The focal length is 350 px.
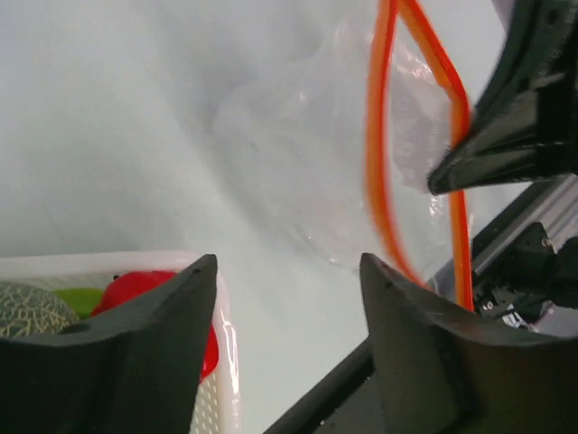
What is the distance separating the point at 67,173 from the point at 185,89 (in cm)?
14.3

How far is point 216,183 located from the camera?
38.3 centimetres

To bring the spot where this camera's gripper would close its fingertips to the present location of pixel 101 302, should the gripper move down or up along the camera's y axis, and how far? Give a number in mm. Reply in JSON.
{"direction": "down", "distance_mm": 42}

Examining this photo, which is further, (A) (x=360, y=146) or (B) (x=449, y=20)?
(B) (x=449, y=20)

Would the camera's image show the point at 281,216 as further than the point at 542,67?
Yes

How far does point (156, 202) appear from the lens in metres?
0.357

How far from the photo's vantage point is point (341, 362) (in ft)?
1.421

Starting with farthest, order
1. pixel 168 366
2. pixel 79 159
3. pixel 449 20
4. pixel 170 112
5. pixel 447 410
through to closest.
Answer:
pixel 449 20 > pixel 170 112 > pixel 79 159 > pixel 168 366 > pixel 447 410

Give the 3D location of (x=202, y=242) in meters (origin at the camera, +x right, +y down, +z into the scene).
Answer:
(-0.091, 0.030, 0.374)

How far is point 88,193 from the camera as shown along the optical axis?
333 millimetres

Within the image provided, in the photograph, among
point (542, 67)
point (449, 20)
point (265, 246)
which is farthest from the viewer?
point (449, 20)

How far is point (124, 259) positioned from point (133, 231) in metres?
0.102

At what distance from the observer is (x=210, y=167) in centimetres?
38.2

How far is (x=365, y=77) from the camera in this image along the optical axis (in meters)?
0.473

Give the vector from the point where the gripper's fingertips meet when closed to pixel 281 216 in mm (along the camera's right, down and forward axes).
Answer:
(-7, -15, 262)

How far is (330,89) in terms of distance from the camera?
44.9 centimetres

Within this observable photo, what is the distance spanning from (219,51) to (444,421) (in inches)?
15.93

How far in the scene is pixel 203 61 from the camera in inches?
15.17

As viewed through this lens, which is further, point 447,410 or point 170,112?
point 170,112

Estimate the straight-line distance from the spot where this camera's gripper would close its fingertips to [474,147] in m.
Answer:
0.144

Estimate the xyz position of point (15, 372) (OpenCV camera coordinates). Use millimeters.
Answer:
(-36, 21, 46)

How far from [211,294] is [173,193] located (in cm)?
24.8

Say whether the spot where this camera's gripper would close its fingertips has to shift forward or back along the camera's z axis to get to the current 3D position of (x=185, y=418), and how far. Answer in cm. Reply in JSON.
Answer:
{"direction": "back", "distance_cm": 4.4}

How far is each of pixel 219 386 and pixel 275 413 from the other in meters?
0.154

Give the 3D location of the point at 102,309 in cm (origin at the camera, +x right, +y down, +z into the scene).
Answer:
(-12.4, 6.4, 23.4)

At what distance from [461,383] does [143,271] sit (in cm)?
24.0

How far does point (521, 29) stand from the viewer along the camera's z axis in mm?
202
